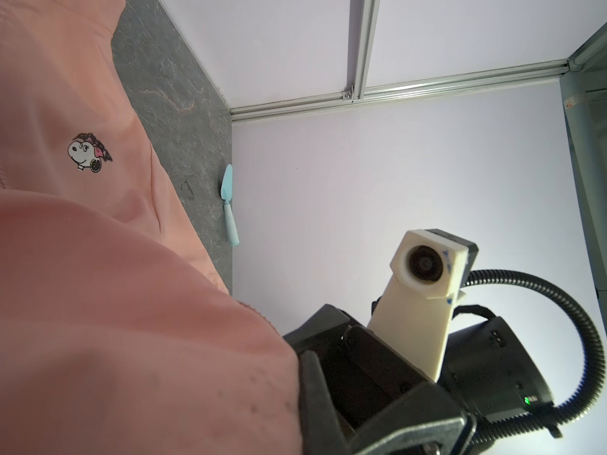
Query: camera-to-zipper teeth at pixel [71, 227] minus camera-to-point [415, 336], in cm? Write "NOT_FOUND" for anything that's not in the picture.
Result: NOT_FOUND
